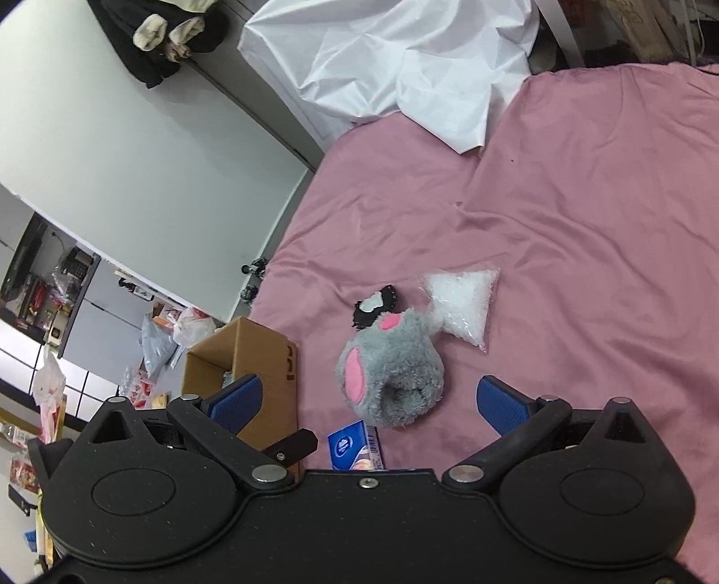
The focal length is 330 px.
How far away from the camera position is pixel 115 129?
0.94m

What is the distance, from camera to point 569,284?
9.19 inches

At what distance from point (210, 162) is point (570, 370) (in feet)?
4.96

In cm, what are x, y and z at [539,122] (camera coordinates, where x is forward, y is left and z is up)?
(32.5, -20.4, 20.7)

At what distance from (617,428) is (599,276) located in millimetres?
193

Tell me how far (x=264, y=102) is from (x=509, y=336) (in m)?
1.49

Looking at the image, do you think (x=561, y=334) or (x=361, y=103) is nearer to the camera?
(x=561, y=334)

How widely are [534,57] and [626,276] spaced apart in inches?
17.82

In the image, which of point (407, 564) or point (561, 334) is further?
point (561, 334)

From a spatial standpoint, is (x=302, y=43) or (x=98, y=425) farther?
(x=302, y=43)

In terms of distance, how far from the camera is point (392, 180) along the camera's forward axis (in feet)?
1.51

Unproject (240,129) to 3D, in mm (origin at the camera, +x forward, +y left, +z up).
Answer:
(1354, 601, 780)

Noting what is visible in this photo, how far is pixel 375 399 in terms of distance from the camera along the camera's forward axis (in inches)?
9.31

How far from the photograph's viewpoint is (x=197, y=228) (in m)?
1.28

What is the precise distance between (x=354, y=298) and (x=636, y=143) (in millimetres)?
363

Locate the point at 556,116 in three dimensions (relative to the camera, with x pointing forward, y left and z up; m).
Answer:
(0.310, -0.222, 0.212)

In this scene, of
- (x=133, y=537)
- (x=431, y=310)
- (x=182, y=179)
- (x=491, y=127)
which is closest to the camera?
(x=133, y=537)

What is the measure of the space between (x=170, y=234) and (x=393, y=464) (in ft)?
4.32

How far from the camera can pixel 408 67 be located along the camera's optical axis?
1.676 feet

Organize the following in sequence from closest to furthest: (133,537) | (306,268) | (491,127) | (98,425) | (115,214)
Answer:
(133,537)
(98,425)
(491,127)
(306,268)
(115,214)

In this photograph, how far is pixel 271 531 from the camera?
4.2 cm

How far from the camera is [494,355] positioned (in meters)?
0.25

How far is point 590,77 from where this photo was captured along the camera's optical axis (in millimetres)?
288
